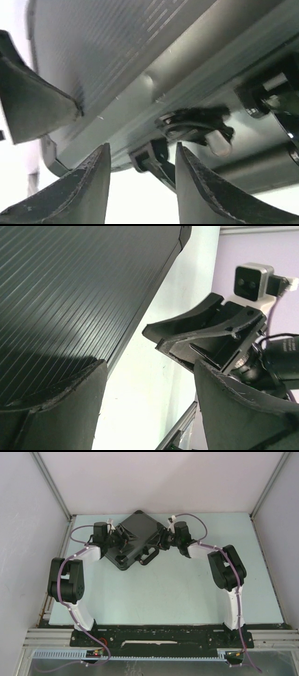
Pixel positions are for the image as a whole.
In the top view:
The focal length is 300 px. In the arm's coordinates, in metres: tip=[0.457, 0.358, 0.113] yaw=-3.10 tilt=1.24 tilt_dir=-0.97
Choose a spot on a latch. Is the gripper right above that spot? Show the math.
Latch: pixel (153, 158)
Where the gripper would land: (244, 146)
Gap right in the picture ≈ -0.059 m
Gap up in the picture ≈ -0.011 m
Picture right, in the arm's axes = (cos(yaw), sin(yaw)) = (cos(-3.10), sin(-3.10)) = (-0.999, -0.042)
Picture up, in the arm's axes = (-sin(yaw), cos(yaw)) = (0.042, -0.999)
Move = gap right · picture right + gap up · picture up = -0.059 · (-0.999, -0.042) + (-0.011) · (0.042, -0.999) = (0.058, 0.013) m
New position = tip + move = (0.457, 0.358) + (0.058, 0.013) = (0.515, 0.371) m
Length of the move = √(0.058² + 0.013²) = 0.059 m
Lined up (within 0.02 m)? 0.059 ≥ 0.02, so no
